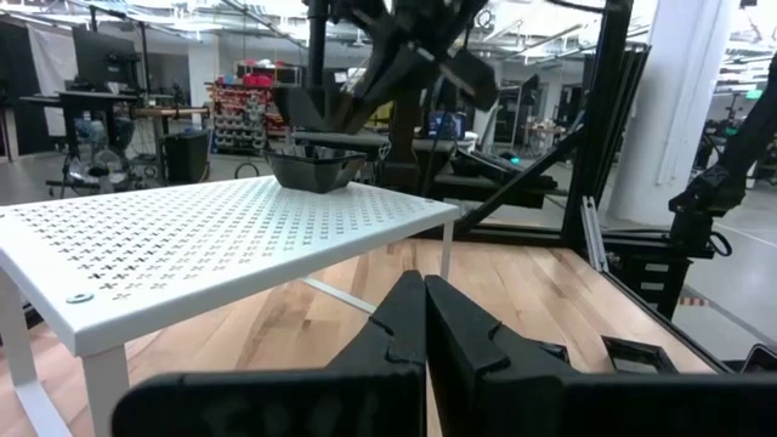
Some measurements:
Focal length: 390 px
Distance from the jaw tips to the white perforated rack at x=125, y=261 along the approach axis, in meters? The white perforated rack at x=125, y=261: 0.101 meters.
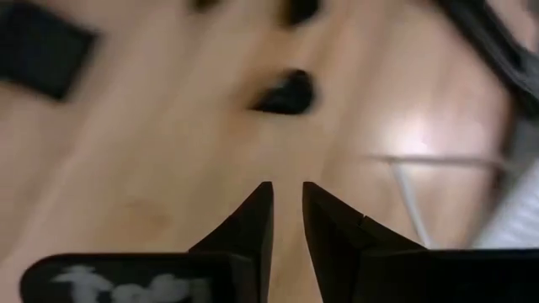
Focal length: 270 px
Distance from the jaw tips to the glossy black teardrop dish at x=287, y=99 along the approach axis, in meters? The glossy black teardrop dish at x=287, y=99: 0.187 meters.
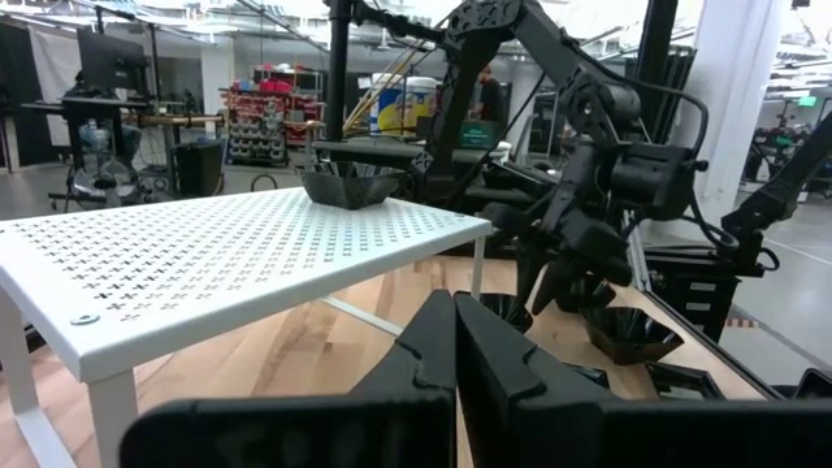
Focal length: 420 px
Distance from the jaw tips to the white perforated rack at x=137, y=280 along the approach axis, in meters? The white perforated rack at x=137, y=280: 0.102 meters.
